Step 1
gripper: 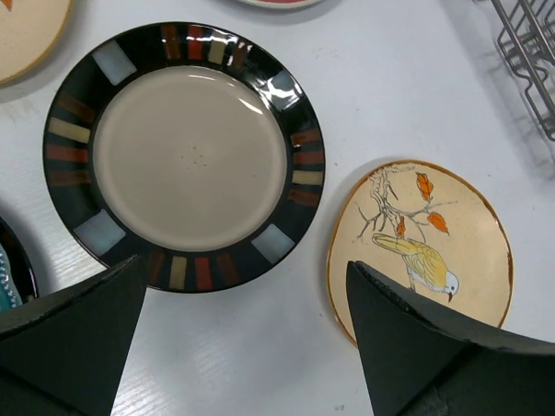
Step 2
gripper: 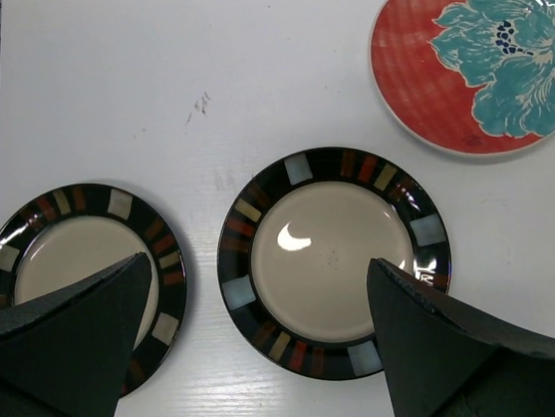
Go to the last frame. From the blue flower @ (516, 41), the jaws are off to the left as seen in the photo.
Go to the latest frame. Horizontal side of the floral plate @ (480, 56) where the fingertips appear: left
